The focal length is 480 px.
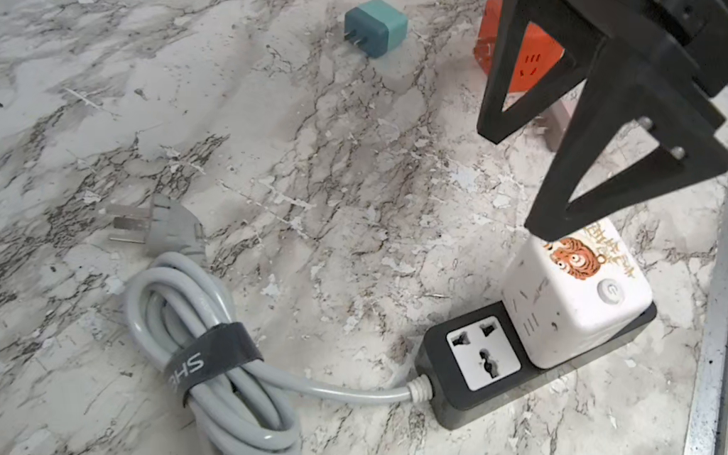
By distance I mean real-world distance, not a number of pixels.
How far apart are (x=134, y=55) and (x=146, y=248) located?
186mm

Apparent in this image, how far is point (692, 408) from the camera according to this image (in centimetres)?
27.5

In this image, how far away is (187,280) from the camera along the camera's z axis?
0.27m

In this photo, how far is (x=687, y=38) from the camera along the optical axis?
0.13 meters

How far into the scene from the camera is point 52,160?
362 millimetres

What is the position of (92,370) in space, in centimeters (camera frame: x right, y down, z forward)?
(-13.3, 6.9, 28.5)

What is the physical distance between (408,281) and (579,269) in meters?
0.12

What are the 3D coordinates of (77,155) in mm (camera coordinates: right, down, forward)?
(-179, -44, 365)

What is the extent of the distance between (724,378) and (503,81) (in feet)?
0.84

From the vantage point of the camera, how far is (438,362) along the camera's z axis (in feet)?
0.84

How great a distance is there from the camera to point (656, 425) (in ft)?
0.88

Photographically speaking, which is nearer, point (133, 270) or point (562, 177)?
point (562, 177)

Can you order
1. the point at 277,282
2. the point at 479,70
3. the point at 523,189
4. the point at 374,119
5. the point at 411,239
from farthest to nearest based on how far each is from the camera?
the point at 479,70 → the point at 374,119 → the point at 523,189 → the point at 411,239 → the point at 277,282

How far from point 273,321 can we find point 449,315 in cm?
10.6

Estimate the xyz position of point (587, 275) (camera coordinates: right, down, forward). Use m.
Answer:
(0.111, 0.023, 0.221)

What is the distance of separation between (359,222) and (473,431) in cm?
15.1

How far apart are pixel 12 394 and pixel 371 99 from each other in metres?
0.29

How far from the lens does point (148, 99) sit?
399 mm

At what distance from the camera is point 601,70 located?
5.29 inches

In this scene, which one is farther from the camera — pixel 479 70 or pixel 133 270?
pixel 479 70

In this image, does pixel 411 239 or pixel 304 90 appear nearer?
pixel 411 239

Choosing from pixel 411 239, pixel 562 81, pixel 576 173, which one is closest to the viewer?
pixel 576 173

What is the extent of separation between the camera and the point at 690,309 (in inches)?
12.40
